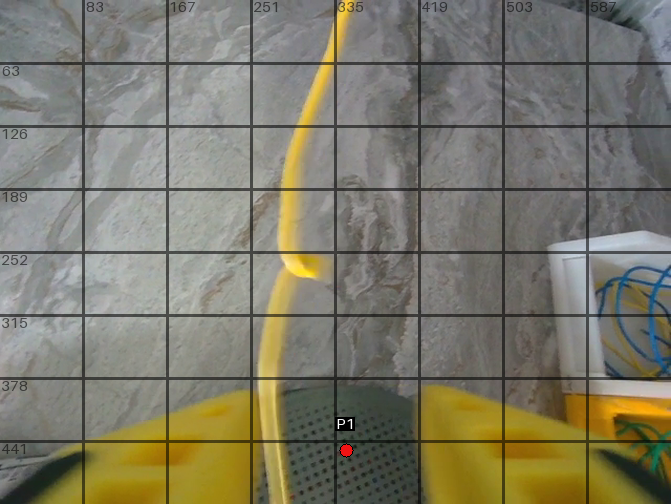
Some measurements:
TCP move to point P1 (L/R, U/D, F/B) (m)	0.004 right, 0.107 down, 0.074 forward
